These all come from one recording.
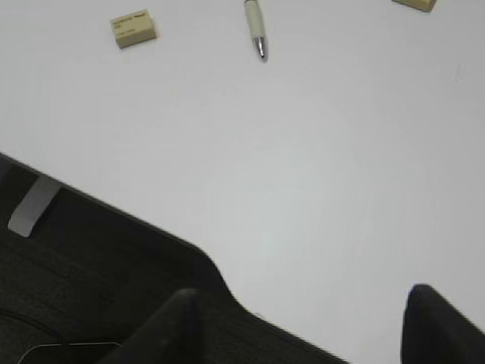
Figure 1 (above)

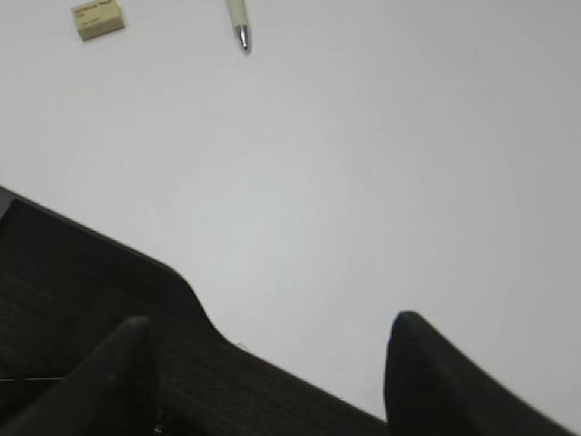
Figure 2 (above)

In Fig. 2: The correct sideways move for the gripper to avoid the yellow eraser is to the right.
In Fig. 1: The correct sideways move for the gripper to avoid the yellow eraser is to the right.
